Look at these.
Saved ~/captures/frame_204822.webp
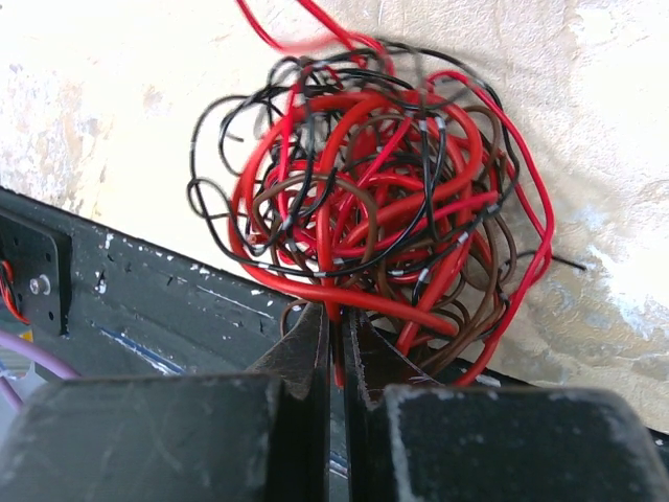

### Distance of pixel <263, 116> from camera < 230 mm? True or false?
true

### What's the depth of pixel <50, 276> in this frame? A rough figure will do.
It's 258 mm away.

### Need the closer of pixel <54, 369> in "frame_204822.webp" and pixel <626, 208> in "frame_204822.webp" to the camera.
The nearer one is pixel <626, 208> in "frame_204822.webp".

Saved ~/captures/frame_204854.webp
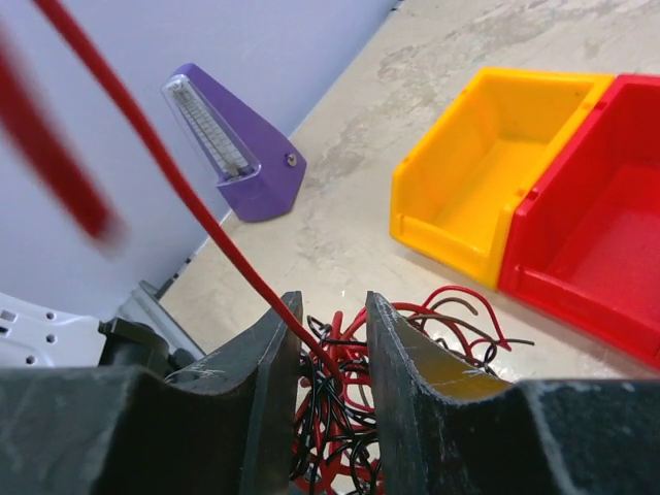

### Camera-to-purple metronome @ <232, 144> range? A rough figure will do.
501 mm.

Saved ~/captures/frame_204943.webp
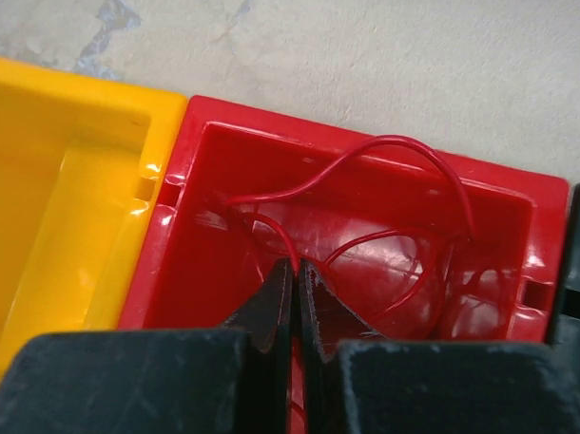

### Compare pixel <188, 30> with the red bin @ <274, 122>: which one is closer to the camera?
Looks like the red bin @ <274, 122>.

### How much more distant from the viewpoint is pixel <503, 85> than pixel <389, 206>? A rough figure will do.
34 mm more distance.

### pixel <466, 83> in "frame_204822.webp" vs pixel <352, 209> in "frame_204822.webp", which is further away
Pixel <466, 83> in "frame_204822.webp" sits farther back.

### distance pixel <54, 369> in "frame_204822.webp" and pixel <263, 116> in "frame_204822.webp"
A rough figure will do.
It comes to 179 mm.

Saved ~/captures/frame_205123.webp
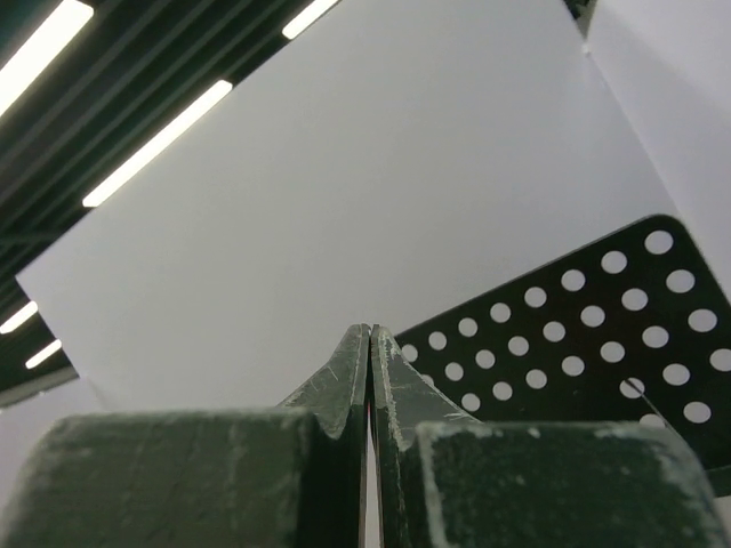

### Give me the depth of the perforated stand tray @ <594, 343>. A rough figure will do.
About 474 mm from the camera.

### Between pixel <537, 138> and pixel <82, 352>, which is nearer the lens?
Pixel <537, 138> is closer.

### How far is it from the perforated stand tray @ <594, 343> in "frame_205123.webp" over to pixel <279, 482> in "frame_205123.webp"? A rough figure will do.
roughly 504 mm

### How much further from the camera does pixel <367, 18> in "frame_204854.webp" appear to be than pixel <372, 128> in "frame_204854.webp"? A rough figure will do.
211 mm behind.

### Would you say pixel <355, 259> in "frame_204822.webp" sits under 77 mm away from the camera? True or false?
false

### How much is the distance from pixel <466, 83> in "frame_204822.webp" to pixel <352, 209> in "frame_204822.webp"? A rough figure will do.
About 59 mm, straight-line.

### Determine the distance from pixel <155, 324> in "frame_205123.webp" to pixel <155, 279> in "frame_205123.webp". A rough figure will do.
approx 100 mm

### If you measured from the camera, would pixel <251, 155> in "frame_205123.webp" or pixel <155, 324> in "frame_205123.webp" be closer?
Going with pixel <251, 155> in "frame_205123.webp".

